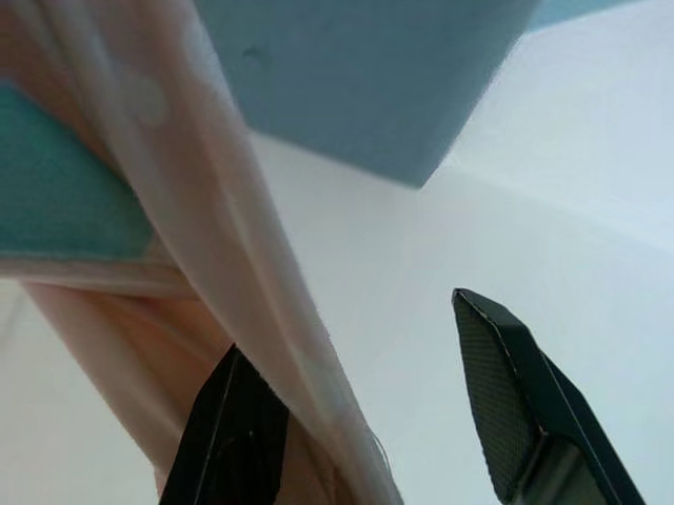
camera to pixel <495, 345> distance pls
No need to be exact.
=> Roughly 3 in from the viewpoint.
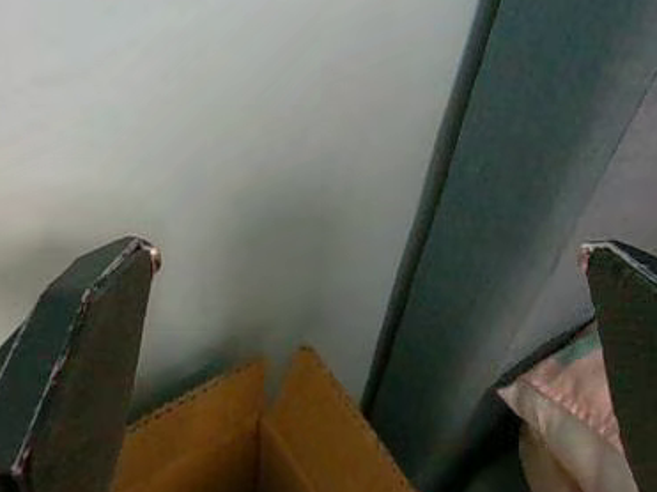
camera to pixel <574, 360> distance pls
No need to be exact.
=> Roughly 20 in from the viewpoint.
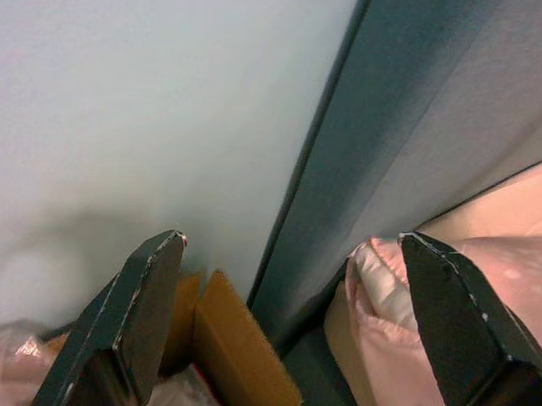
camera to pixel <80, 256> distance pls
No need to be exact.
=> Roughly 12 in from the viewpoint.
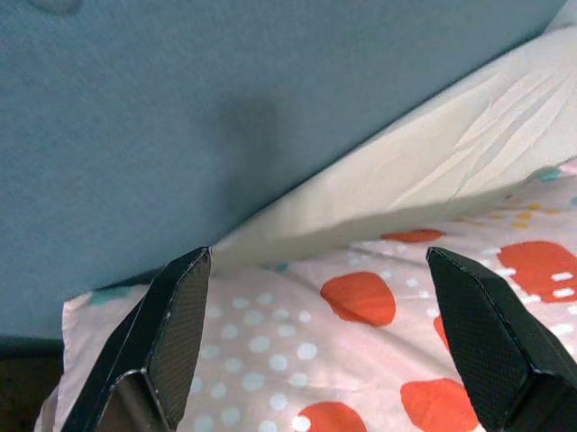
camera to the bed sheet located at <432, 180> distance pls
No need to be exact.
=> Roughly 18 in from the viewpoint.
